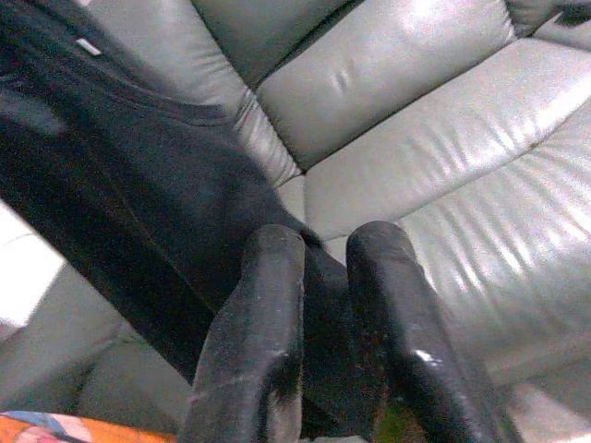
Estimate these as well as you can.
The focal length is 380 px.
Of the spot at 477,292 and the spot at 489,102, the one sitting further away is the spot at 489,102.
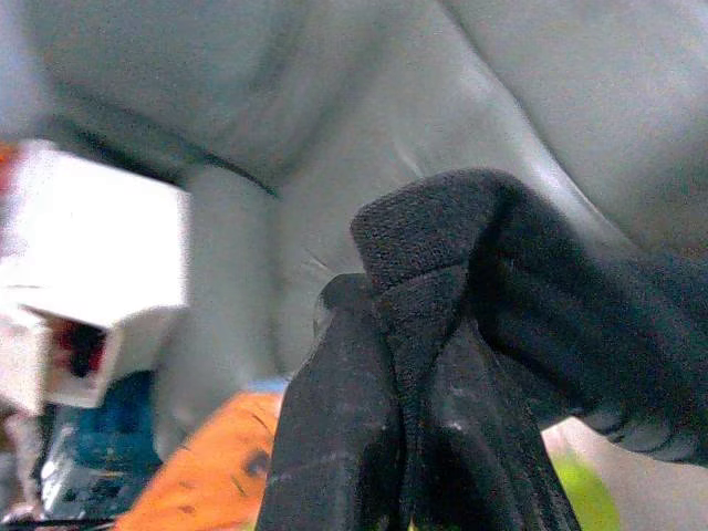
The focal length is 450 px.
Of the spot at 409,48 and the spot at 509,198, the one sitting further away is the spot at 409,48.
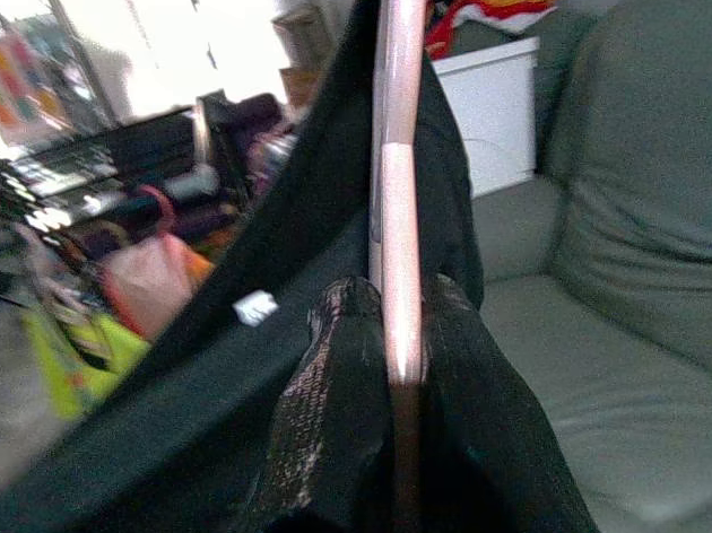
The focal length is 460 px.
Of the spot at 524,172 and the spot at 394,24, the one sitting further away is the spot at 524,172.
